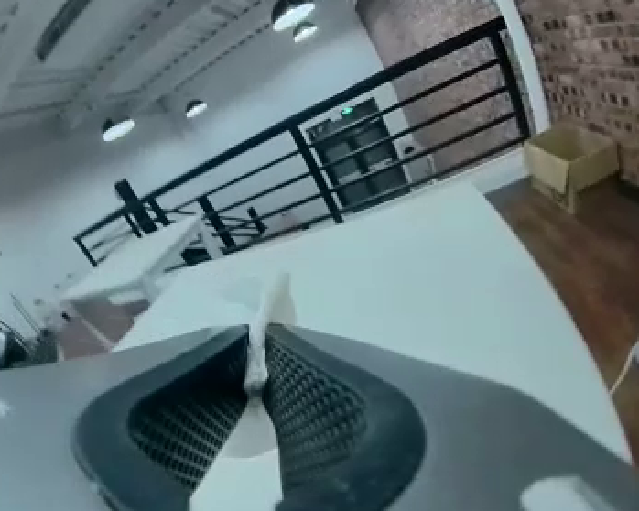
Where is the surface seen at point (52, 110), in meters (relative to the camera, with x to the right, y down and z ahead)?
(-3.822, -1.920, 2.455)

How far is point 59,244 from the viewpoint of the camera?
3.039 metres

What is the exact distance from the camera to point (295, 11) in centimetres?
194.8

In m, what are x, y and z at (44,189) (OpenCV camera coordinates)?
(-3.966, -0.759, 2.748)

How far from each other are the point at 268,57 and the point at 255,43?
393mm

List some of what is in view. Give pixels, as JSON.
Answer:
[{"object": "thin white paper tissue", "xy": [259, 365]}]

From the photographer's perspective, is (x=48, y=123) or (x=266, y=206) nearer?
(x=48, y=123)

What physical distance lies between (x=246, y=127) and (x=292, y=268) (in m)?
5.460

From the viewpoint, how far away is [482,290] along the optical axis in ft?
1.055

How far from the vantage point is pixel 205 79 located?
14.921ft

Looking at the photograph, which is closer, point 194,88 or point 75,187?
point 75,187

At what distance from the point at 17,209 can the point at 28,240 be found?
475 mm

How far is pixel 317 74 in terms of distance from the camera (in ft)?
14.955

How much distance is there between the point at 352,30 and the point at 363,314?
568.6 centimetres

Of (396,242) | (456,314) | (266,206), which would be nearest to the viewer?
(456,314)

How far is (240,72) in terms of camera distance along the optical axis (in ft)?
14.613

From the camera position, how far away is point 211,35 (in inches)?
130.19

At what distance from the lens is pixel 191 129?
517.9 cm
